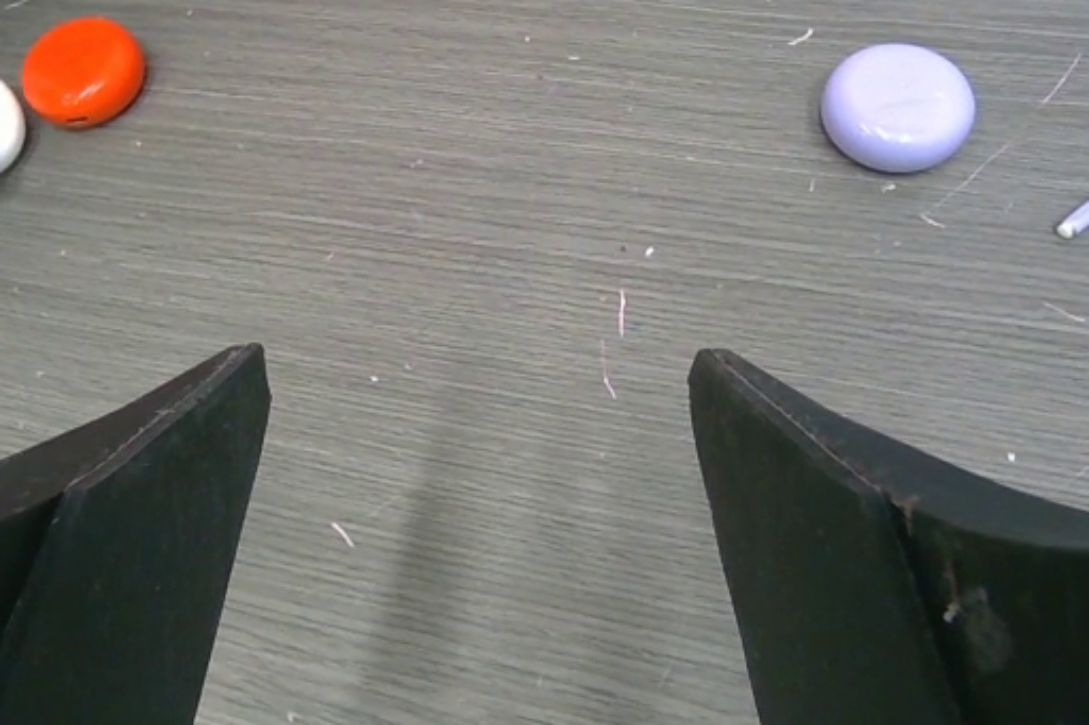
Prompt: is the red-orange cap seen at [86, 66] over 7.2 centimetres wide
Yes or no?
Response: no

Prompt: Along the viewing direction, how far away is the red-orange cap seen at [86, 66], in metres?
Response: About 0.332 metres from the camera.

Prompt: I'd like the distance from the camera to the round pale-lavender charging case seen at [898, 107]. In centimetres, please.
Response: Roughly 27.9 centimetres.

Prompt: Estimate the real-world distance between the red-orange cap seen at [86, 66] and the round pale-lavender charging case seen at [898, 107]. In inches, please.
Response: Looks like 12.0 inches.

